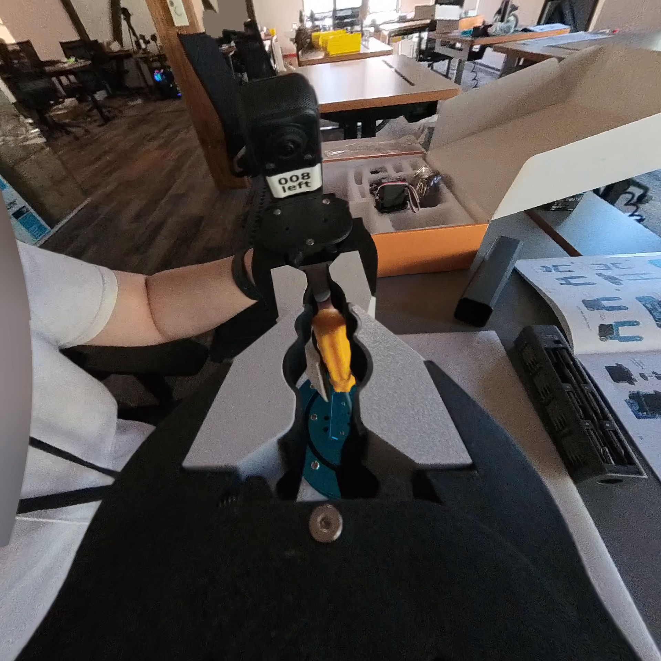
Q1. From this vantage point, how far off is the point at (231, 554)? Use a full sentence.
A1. From where the picture was taken, the point at (231, 554) is about 46 millimeters away.

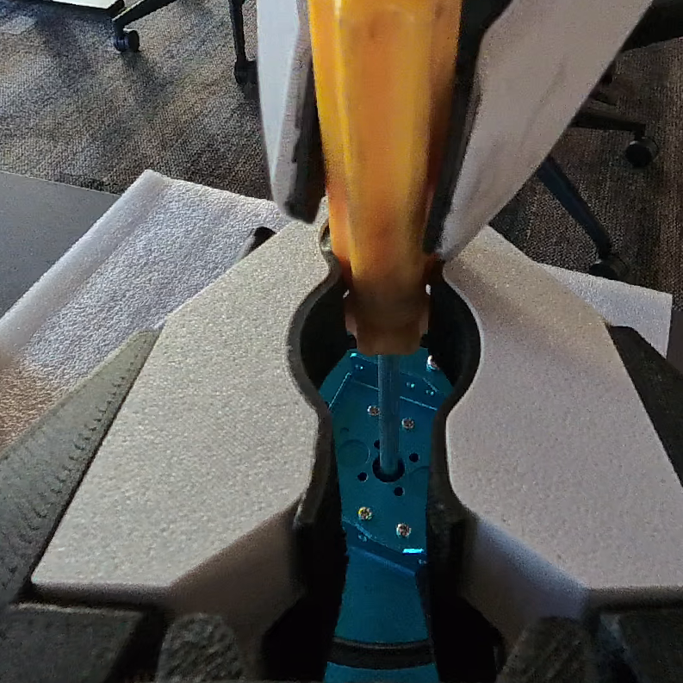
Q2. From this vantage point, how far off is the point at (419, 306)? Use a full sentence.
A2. From where the picture was taken, the point at (419, 306) is about 115 millimeters away.

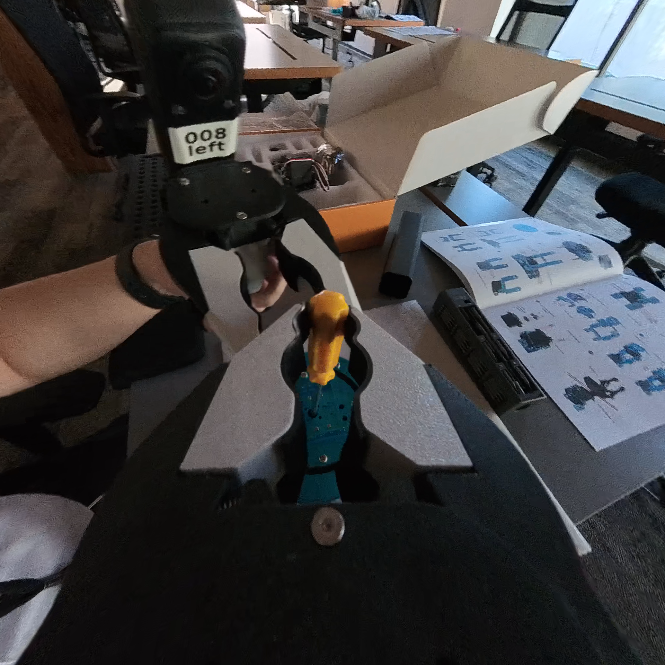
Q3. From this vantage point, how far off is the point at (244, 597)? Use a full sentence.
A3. From where the picture was taken, the point at (244, 597) is about 42 millimeters away.

